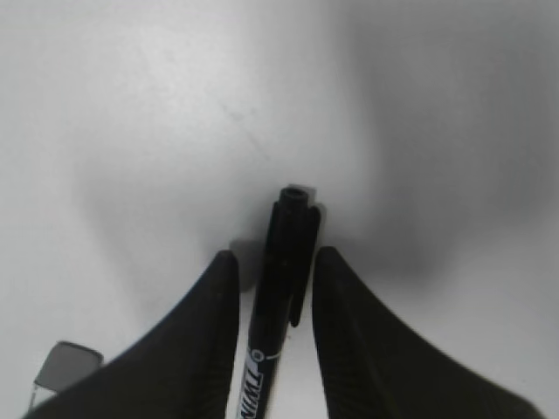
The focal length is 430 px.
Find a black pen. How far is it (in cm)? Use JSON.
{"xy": [285, 235], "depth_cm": 11.1}
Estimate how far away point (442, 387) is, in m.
0.06
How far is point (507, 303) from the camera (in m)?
0.13
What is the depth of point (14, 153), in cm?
10.9
